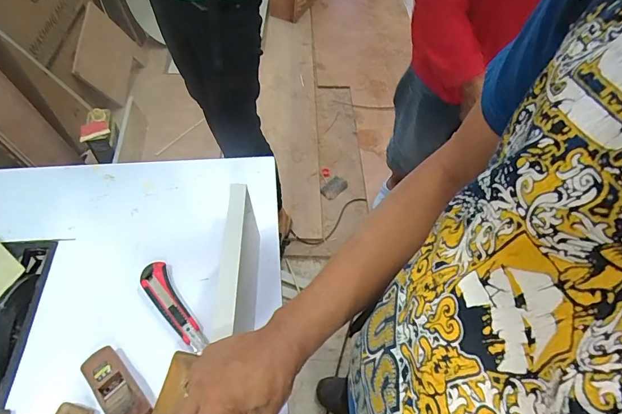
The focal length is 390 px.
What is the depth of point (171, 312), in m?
0.574
